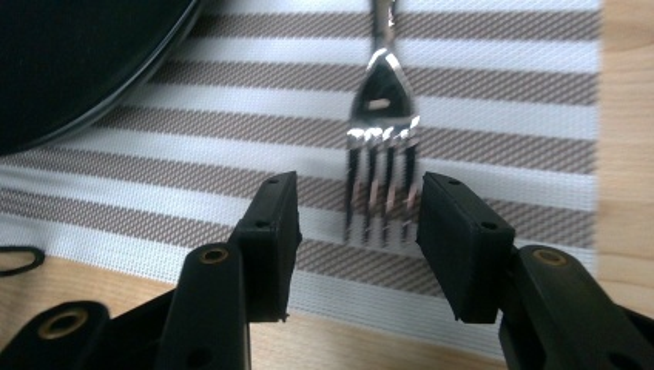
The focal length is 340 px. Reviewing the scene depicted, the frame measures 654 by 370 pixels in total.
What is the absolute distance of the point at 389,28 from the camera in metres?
0.128

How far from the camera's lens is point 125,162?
0.147 metres

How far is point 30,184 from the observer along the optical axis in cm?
15.8

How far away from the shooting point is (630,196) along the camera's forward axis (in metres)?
0.100

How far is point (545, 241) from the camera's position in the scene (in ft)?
0.339

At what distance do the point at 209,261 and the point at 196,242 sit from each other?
2.85 inches

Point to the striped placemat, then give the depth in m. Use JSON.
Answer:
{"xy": [502, 116], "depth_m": 0.113}

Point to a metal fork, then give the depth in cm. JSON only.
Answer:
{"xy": [381, 99], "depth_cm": 12.3}

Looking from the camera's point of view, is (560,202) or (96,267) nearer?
(560,202)

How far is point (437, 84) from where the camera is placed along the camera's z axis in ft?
0.393

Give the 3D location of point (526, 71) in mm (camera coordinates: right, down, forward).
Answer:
(68, -38, 113)

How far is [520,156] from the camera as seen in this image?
109mm

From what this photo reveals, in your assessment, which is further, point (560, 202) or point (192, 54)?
point (192, 54)

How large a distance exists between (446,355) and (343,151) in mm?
75

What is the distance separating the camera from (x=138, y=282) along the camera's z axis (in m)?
0.135

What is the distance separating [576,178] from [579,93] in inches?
1.11

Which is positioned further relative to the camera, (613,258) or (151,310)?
(613,258)

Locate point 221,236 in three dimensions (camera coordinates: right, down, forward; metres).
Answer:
(-0.041, 0.020, 0.130)

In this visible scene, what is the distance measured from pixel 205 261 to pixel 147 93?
0.117m

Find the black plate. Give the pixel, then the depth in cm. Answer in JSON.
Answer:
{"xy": [70, 62], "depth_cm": 15.2}
